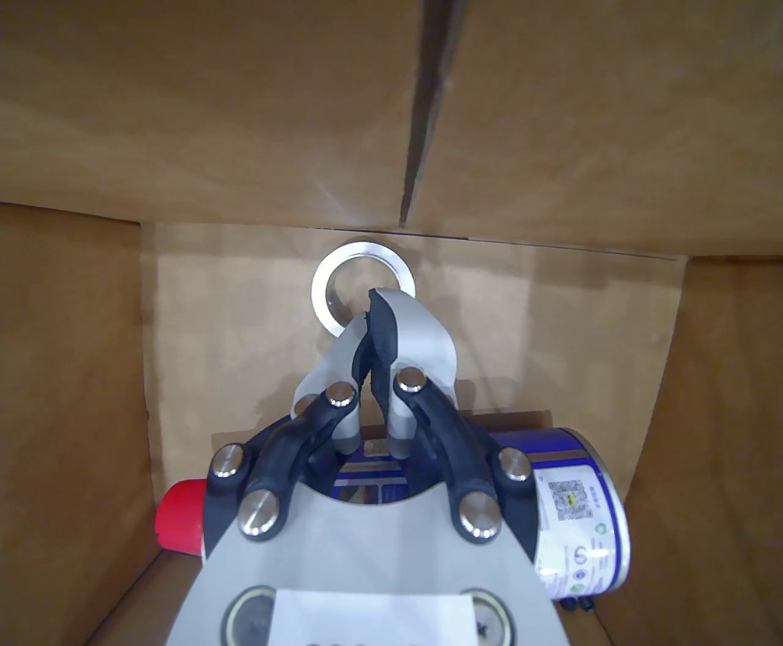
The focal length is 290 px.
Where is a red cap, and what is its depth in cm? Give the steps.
Pixel: (177, 517)
Edges: (177, 551), (181, 481)
Size in pixels = sqrt((181 - 177)^2 + (551 - 481)^2) = 70 px
Actual size: about 3.2 cm
Distance from the camera = focal length * actual size / size in pixels = 290 * 3.2 / 70 = 13.3 cm
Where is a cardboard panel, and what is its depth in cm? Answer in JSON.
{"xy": [73, 336], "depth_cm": 12.5}
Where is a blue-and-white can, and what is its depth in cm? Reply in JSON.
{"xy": [575, 508], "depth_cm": 9.8}
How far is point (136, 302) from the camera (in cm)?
15.8
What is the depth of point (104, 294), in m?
0.140
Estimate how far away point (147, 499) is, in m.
0.174
